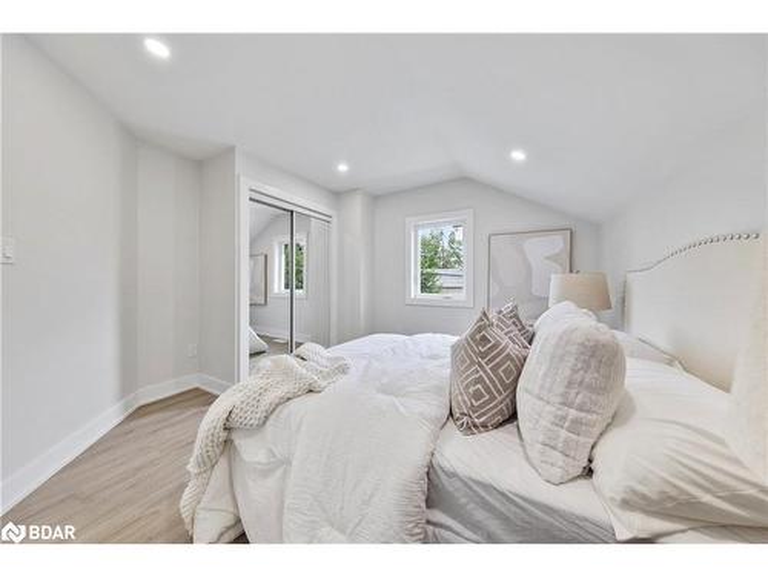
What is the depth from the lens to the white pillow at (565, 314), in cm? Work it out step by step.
Edges: (533, 327), (595, 315)
True size parallel to the image plane ≈ 32.6 cm
Size in the image = √((595 − 533)² + (327 − 315)²) = 63 px
Focal length ≈ 300 px
Distance = focal length × true size ÷ size in the image = 300 × 32.6 ÷ 63 = 155.2 cm
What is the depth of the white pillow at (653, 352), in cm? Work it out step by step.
Edges: (615, 331), (682, 370)
True size parallel to the image plane ≈ 36.9 cm
Size in the image = √((682 − 615)² + (370 − 331)²) = 78 px
Distance = focal length × true size ÷ size in the image = 300 × 36.9 ÷ 78 = 141.9 cm
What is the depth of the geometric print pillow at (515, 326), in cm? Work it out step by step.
Edges: (503, 305), (529, 345)
True size parallel to the image plane ≈ 27.8 cm
Size in the image = √((529 − 503)² + (345 − 305)²) = 48 px
Distance = focal length × true size ÷ size in the image = 300 × 27.8 ÷ 48 = 173.8 cm
